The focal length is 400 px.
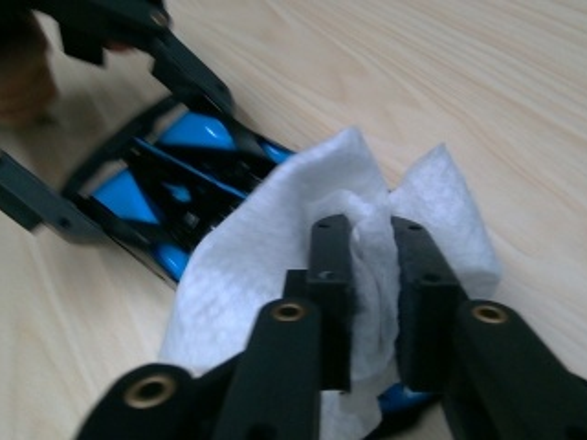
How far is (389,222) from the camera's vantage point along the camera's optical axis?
0.307 ft

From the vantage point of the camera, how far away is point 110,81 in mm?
251

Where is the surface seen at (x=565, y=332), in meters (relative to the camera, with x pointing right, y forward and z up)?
(0.083, 0.114, -0.034)

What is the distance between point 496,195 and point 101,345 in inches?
6.13

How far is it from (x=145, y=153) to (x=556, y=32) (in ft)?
0.68

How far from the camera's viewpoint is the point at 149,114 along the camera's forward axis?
6.47 inches

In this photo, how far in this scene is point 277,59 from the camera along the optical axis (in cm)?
22.9

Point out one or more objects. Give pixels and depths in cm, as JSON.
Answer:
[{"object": "car", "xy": [186, 138], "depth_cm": 15.9}, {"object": "wipe", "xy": [250, 266], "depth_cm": 9.2}]

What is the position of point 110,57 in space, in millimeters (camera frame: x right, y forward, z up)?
(-118, 269, 106)

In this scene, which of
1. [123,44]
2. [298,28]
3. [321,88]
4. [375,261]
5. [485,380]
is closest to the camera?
[485,380]

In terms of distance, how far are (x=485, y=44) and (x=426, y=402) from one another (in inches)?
7.29

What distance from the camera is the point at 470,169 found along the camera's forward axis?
0.16 m

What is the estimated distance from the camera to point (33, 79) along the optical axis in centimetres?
18.2

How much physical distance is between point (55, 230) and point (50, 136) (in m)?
0.11

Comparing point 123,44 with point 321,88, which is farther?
point 321,88

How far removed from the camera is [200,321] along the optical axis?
9.0cm

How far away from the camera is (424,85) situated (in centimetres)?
19.1

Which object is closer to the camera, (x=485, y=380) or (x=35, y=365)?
(x=485, y=380)
